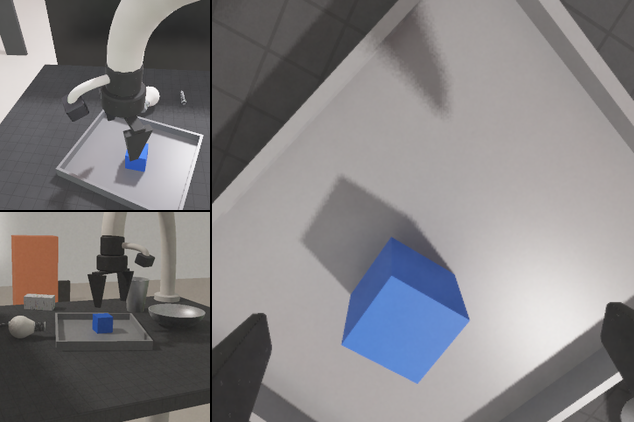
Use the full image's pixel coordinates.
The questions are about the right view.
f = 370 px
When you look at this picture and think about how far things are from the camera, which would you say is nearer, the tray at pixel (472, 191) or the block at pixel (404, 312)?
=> The block
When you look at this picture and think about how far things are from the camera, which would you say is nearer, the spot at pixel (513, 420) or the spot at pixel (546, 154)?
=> The spot at pixel (546, 154)
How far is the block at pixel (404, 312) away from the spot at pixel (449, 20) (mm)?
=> Roughly 125 millimeters
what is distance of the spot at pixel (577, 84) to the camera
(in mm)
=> Roughly 171 millimeters
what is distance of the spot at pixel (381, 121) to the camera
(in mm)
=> Roughly 168 millimeters
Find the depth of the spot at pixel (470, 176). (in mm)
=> Roughly 180 millimeters
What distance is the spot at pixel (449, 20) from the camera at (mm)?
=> Roughly 157 millimeters
